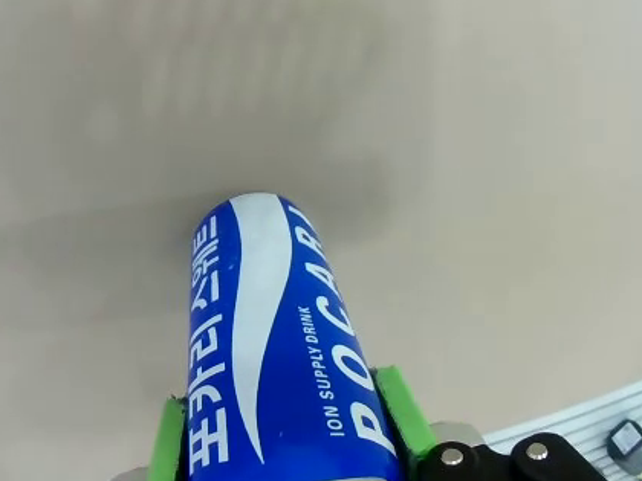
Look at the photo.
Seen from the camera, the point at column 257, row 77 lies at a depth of 0.19 m.
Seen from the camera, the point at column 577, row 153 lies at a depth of 0.24 m.
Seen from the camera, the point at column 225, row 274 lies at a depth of 0.16 m.
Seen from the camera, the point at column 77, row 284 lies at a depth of 0.21 m.
